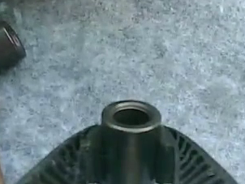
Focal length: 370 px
Query: Give me the range from the camera to the black sleeve at column 127, row 179. Round it.
Result: It's about 11 cm away.
Query: Estimate the distance between the camera and the surface at column 10, row 120. Round it.
Result: Looks like 16 cm.
Query: What distance separates the surface at column 41, row 114 from the black sleeve at column 127, row 179? Round it.
Result: It comes to 6 cm.
Query: How far back from the lens is the surface at column 41, row 114? Round it.
Result: Somewhere near 16 cm.
